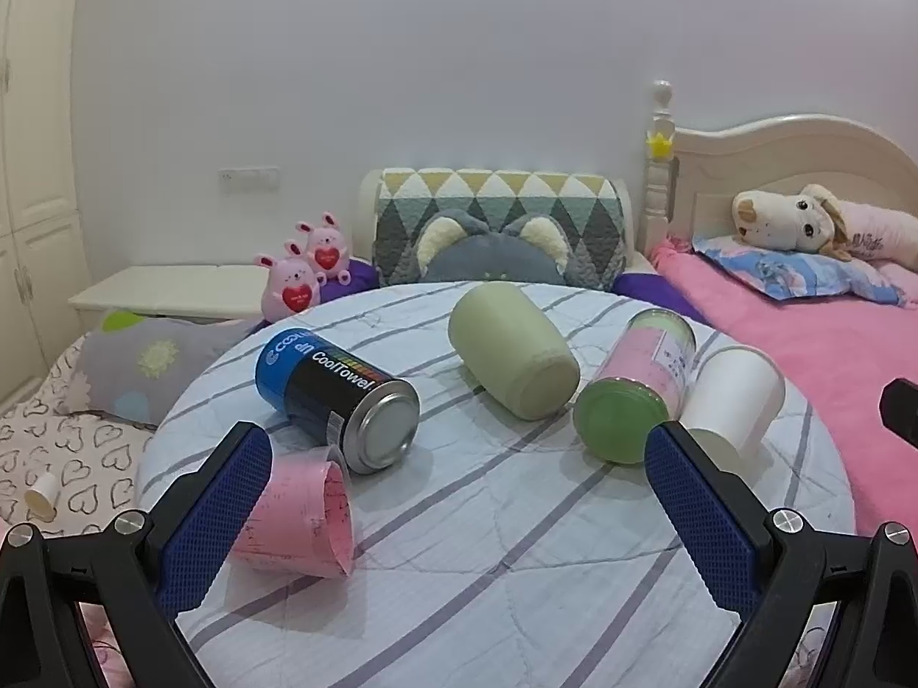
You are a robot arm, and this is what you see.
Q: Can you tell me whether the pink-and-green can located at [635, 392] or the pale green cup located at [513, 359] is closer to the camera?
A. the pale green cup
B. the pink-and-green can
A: B. the pink-and-green can
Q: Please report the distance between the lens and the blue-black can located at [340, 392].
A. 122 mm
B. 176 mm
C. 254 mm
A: C. 254 mm
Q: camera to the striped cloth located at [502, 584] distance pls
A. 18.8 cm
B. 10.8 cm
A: A. 18.8 cm
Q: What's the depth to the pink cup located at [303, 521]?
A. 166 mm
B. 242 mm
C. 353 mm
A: A. 166 mm
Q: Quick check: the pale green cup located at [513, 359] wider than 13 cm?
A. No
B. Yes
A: A. No
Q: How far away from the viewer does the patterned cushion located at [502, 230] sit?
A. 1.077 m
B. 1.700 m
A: A. 1.077 m
